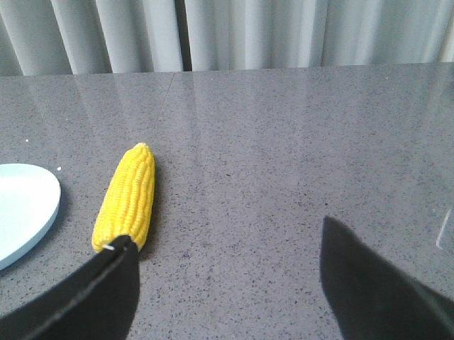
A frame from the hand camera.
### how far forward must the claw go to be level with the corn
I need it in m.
0.202 m.

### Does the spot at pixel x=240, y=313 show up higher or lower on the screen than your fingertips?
Lower.

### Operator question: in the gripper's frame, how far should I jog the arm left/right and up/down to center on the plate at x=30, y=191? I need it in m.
0.242 m left, 0.114 m down.

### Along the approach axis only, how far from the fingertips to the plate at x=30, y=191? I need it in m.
0.291 m.

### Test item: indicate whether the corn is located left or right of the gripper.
Left.

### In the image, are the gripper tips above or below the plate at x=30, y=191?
Below.

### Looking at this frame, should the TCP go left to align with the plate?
Yes.

